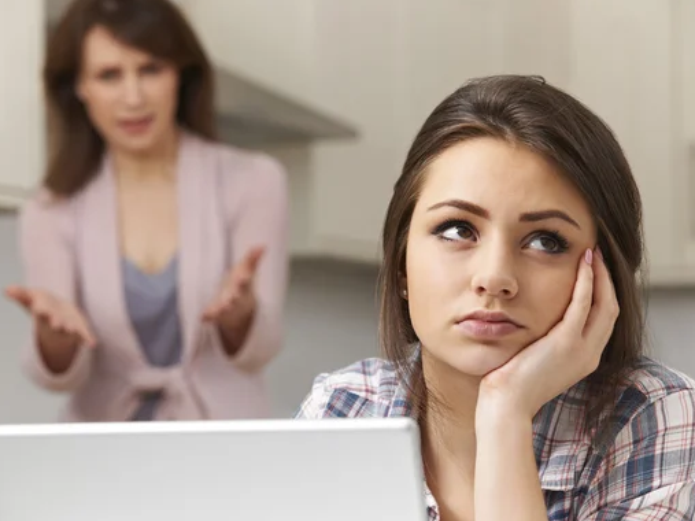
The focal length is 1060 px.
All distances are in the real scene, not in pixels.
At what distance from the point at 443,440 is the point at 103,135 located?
5.04 ft

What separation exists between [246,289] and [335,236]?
0.38 metres

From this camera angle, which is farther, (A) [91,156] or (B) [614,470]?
(A) [91,156]

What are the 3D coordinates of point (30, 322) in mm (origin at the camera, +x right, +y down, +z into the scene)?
(-797, 157, 2665)

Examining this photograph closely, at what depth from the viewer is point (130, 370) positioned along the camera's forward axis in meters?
2.36

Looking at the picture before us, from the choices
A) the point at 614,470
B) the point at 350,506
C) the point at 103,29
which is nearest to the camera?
the point at 350,506

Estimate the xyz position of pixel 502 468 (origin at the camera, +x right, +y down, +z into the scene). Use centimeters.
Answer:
(13, 18, 92)

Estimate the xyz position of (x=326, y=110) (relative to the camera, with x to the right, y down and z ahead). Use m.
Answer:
(-0.05, -0.38, 2.70)

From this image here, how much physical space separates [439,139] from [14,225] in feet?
6.30

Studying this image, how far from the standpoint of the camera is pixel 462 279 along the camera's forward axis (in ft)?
3.22

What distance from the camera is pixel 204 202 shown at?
2.41 metres

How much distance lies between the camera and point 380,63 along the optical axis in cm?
271

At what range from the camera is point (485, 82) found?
1068 mm

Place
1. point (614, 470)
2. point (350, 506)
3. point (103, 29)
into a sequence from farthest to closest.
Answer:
point (103, 29) → point (614, 470) → point (350, 506)

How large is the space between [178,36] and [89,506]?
1.93 metres

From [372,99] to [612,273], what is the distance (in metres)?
1.72

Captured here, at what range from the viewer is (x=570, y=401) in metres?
1.09

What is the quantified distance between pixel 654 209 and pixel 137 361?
141cm

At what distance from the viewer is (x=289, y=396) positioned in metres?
2.83

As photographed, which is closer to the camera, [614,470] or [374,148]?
[614,470]

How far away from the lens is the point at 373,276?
3.05 m

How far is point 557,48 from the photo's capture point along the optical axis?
109 inches

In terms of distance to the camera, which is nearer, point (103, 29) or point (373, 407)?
point (373, 407)
